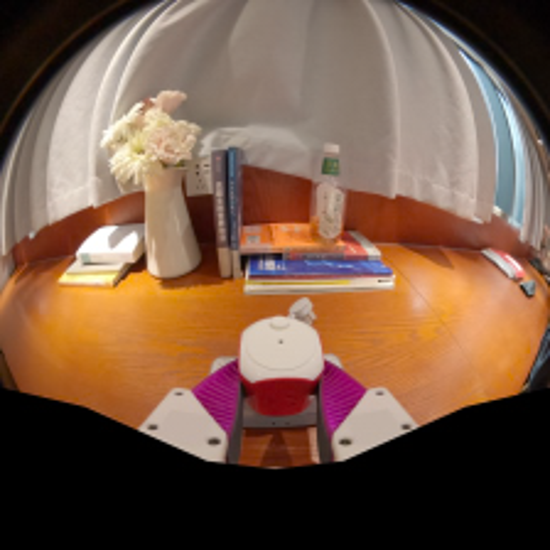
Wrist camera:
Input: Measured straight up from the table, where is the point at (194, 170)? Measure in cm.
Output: 20.0
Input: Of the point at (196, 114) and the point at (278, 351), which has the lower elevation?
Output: point at (278, 351)
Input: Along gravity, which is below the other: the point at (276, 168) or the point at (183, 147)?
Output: point at (276, 168)
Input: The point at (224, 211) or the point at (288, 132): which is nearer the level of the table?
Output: point at (224, 211)
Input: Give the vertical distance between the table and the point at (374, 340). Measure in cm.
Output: 0.0
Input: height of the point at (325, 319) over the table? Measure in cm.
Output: 0.0
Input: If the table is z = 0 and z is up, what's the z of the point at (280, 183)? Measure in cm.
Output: 15.4
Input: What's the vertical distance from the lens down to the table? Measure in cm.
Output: 22.4
